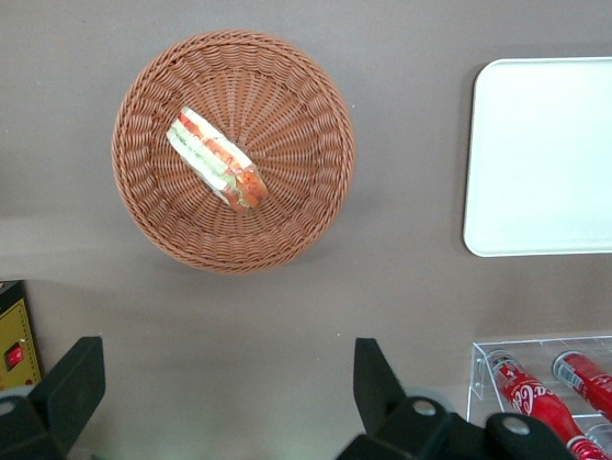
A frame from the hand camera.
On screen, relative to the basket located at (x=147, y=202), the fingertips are lower.
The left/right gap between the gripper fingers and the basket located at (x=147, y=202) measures 5.3 in left.
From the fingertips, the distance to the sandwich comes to 12.6 in.
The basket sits 21.4 in from the camera.
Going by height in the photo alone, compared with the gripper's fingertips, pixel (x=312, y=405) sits lower.
